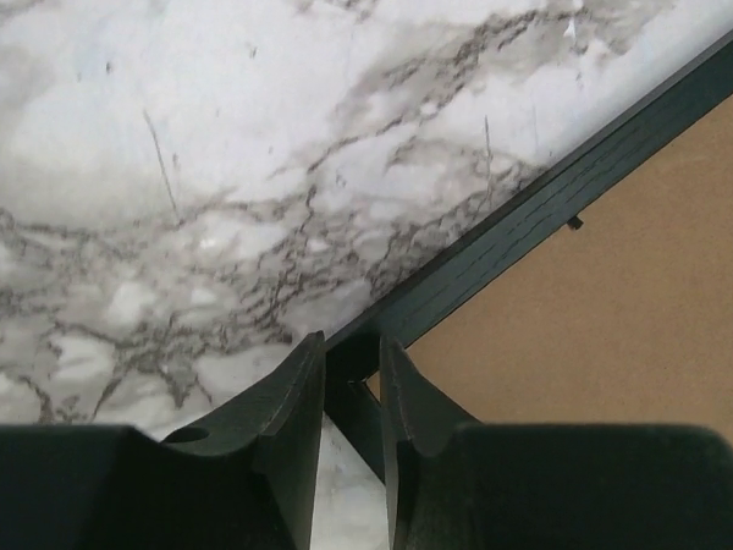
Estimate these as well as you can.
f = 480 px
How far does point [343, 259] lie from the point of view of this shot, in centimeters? About 16.6 centimeters.
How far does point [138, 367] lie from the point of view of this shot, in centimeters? About 16.0 centimeters.
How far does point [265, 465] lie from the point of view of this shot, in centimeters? About 7.2 centimeters.
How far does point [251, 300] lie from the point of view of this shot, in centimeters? About 16.3 centimeters.
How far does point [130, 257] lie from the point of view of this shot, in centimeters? About 15.6 centimeters.
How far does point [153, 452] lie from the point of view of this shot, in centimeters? About 4.0 centimeters.
